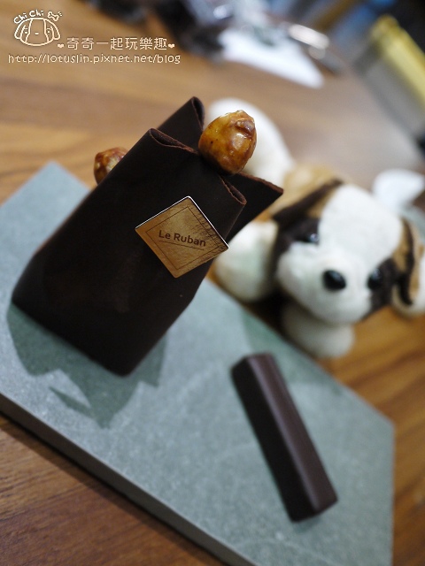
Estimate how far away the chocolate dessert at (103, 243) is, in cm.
16.4
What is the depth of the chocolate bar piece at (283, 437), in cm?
20.6
